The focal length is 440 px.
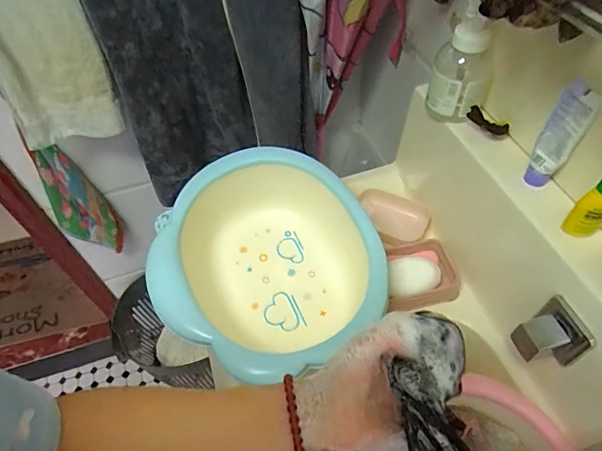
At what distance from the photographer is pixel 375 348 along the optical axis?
0.339 m

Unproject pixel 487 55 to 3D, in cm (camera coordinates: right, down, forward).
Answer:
(21.8, -19.9, 52.5)

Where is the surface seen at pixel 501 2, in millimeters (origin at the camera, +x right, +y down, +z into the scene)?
(162, -180, 364)

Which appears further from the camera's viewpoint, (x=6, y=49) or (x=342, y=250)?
(x=6, y=49)

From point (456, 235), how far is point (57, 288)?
1.415 metres

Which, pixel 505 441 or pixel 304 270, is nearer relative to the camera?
pixel 505 441

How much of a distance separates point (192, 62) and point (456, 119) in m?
0.480

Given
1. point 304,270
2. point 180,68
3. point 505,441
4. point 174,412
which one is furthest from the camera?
point 180,68

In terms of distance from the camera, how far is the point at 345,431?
328mm

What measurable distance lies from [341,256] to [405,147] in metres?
0.218

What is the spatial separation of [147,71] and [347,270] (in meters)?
0.458

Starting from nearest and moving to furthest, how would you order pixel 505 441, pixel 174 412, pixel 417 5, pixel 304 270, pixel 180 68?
1. pixel 174 412
2. pixel 505 441
3. pixel 304 270
4. pixel 417 5
5. pixel 180 68

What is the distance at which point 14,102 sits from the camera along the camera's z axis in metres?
0.736

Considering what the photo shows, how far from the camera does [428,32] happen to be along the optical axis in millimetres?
700

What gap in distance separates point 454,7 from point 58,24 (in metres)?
0.559

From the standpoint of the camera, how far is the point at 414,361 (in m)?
0.338

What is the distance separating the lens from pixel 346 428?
328 mm

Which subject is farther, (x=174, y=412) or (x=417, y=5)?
(x=417, y=5)

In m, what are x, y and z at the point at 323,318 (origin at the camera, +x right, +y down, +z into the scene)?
(0.031, 0.128, 0.599)

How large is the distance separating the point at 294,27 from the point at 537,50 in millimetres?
400

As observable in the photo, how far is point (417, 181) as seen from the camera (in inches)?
28.58

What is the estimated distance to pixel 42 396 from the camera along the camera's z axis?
30.3 centimetres

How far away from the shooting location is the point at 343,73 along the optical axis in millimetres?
841
